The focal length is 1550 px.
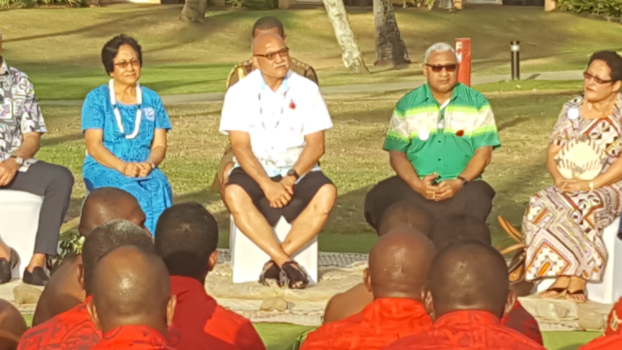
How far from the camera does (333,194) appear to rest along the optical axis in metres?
9.20

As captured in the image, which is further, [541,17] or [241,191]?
[541,17]

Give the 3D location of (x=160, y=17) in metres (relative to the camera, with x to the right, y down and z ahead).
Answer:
(-3.75, -3.93, 38.43)

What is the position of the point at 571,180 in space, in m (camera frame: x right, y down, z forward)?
(1.49, 0.03, 8.81)

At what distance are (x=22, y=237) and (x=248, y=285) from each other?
1.41 meters

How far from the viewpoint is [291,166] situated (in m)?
9.46

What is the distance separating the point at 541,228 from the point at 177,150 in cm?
768

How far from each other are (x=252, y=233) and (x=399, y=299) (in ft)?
14.4

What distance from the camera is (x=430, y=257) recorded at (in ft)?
15.6

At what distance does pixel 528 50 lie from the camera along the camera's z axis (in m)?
35.6

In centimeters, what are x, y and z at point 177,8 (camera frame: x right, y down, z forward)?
(-346, -432, 4014)

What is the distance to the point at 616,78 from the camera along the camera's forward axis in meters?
8.66

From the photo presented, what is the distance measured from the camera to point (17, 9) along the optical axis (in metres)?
38.7

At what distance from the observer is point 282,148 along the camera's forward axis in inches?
370

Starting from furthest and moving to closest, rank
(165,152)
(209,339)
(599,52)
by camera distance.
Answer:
(165,152) > (599,52) > (209,339)

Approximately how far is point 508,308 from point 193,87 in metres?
20.1

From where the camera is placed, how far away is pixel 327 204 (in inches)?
360

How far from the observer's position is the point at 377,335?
4730 mm

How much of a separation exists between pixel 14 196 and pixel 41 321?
139 inches

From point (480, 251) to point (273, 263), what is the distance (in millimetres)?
4977

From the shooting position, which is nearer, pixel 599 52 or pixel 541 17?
pixel 599 52

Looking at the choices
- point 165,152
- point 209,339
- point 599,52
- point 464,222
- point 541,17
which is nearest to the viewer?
point 209,339

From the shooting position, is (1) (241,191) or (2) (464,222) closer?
(2) (464,222)
